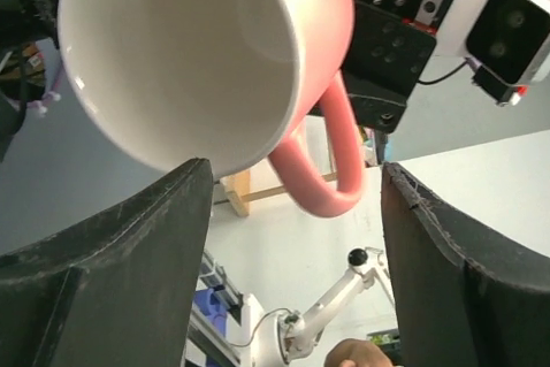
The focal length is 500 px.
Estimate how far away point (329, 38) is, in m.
0.171
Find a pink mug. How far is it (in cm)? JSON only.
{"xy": [205, 5], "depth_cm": 18.4}
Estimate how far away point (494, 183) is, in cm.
280.0
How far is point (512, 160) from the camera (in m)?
2.862
